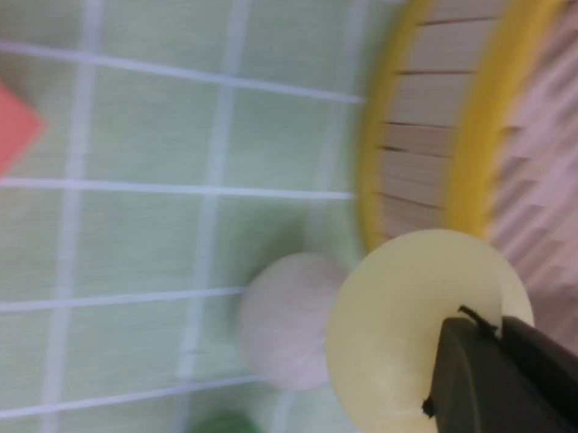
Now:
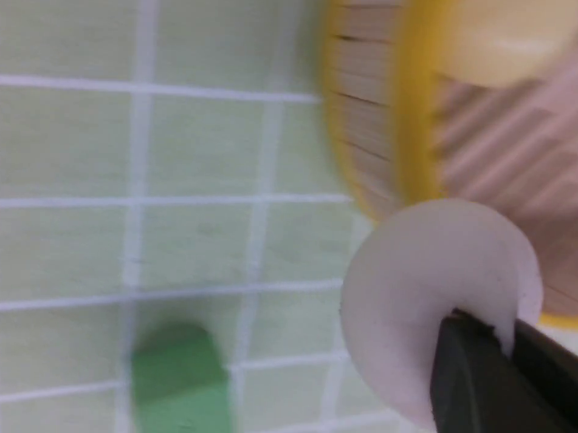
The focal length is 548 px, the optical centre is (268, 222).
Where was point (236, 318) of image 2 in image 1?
[276, 403]
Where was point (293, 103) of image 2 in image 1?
[334, 201]
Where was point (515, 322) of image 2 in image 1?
on the gripper
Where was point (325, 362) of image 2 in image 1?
out of view
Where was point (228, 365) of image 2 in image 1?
out of view
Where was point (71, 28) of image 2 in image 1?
[157, 139]
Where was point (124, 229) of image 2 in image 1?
[185, 321]
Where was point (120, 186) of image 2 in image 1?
[185, 280]
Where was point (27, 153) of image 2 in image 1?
[107, 253]
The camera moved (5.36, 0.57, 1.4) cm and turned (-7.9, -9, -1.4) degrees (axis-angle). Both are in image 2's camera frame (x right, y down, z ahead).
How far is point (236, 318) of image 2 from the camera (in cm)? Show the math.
Same point in image 1: (276, 403)
Lens distortion: small
With the camera's turn undone = (276, 403) rotated by (7.9, 9, 1.4) degrees = (358, 325)
Shift in x = 358 - 236 = 122 px
Pixels from centre = 358 - 268 = 90 px
Depth = (focal length × move right - pixels from centre × move ahead) / shift = (548 × 5.36 - 90 × 1.4) / 122 = (2937.28 - 126) / 122 = 2811.28 / 122 = 23.0 cm
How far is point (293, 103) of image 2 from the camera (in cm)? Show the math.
Same point in image 1: (334, 201)
Lens distortion: small
With the camera's turn undone = (334, 201) rotated by (7.9, 9, 1.4) degrees = (427, 125)
Shift in x = 427 - 293 = 134 px
Pixels from centre = 427 - 268 = 159 px
Depth = (focal length × move right - pixels from centre × move ahead) / shift = (548 × 5.36 - 159 × 1.4) / 134 = (2937.28 - 222.6) / 134 = 2714.68 / 134 = 20.3 cm
